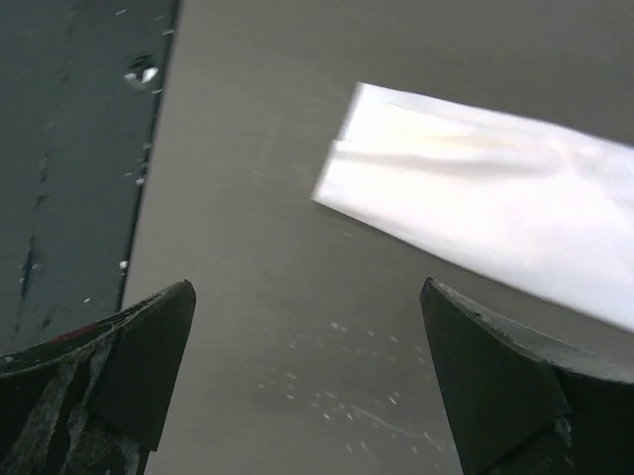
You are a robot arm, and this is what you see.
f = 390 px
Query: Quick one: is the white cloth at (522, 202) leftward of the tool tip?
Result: No.
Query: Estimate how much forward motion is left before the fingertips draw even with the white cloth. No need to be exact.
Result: 8 centimetres.
